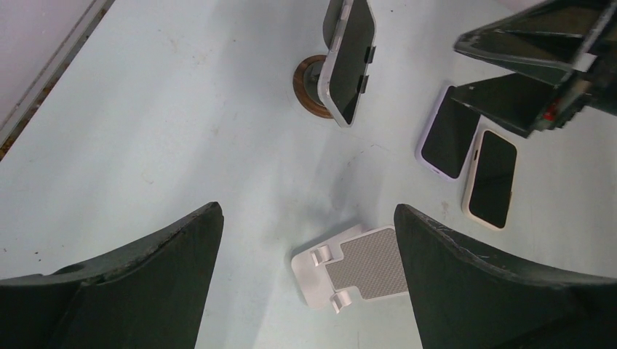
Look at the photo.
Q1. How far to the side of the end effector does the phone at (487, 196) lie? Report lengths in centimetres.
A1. Around 26.3 cm right.

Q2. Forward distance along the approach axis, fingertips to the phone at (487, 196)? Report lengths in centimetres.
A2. The phone at (487, 196) is 18.4 cm ahead.

